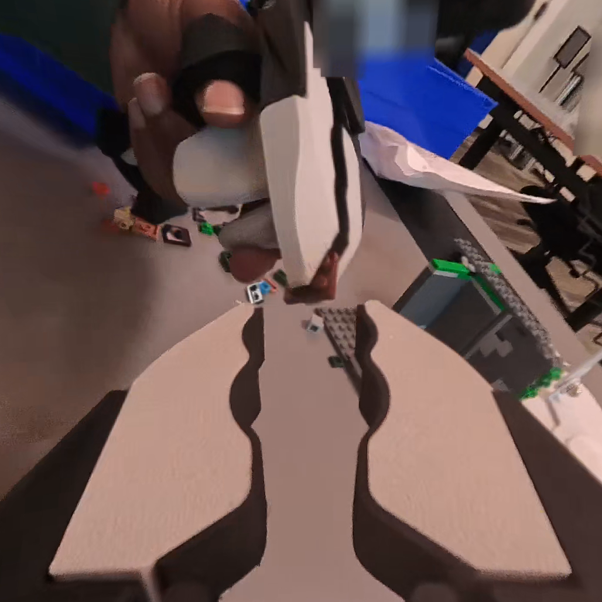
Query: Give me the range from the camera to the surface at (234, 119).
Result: About 15.8 cm from the camera.
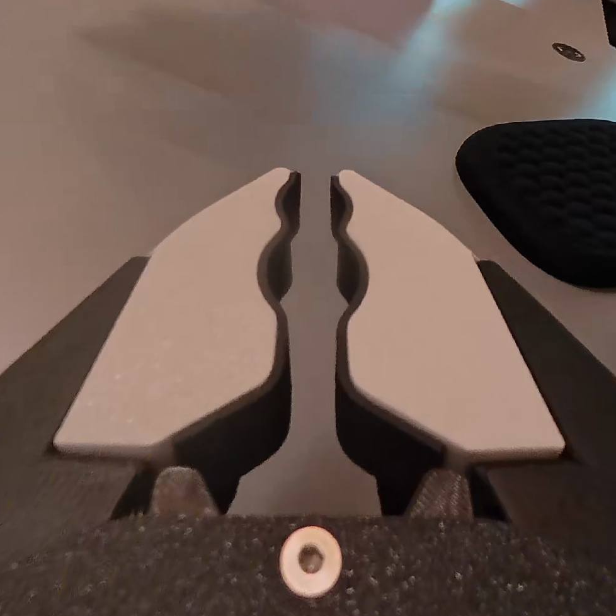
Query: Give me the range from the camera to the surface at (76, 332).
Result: About 8.1 cm from the camera.
